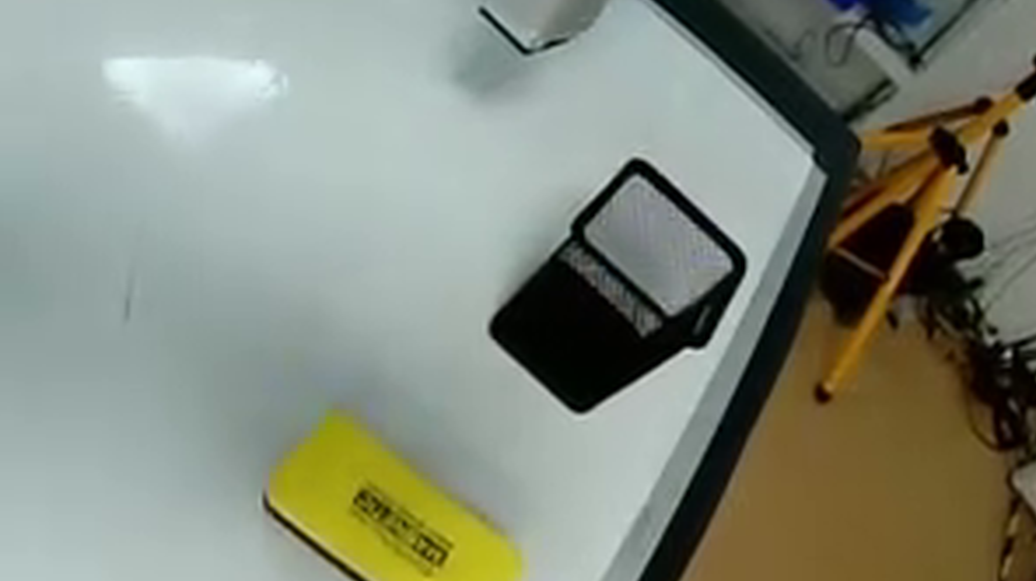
In this image, is the black holder narrower than 200 millimetres? Answer in JSON.
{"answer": true}

I'm curious how long the black holder is. Report lengths in mm. A rough figure will do. Answer in JSON.
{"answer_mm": 119}

how far between the yellow eraser at (341, 488) and the black holder at (628, 295)
Report lengths in mm. A rough figure will do. Answer in JSON.
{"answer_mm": 146}

